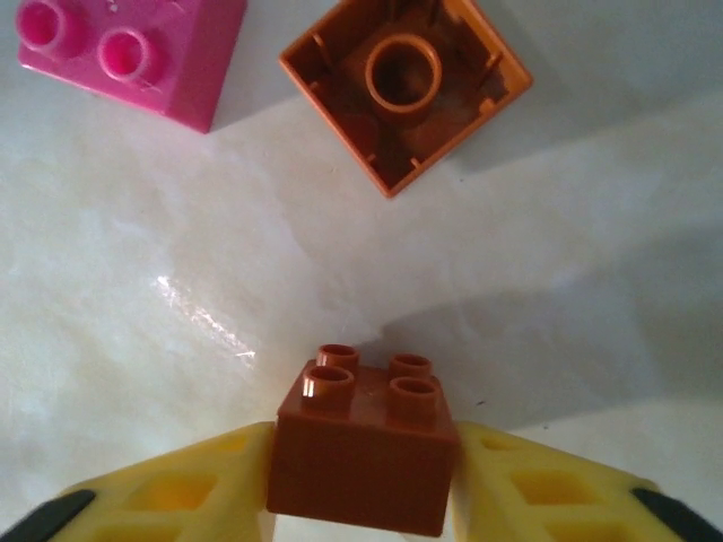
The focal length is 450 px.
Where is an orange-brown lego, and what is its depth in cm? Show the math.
Pixel: (365, 448)
Opposite edges: (277, 423), (457, 451)
Size in pixels = √((457 - 277)² + (451 - 423)²) = 182 px
Physical size ≈ 3.1 cm
Depth = focal length · physical size / size in pixels = 450 · 3.1 / 182 = 7.7 cm
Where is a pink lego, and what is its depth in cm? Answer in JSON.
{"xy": [156, 55], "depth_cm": 8.0}
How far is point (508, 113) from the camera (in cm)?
9.7
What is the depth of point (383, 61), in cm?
8.0
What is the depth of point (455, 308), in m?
0.103
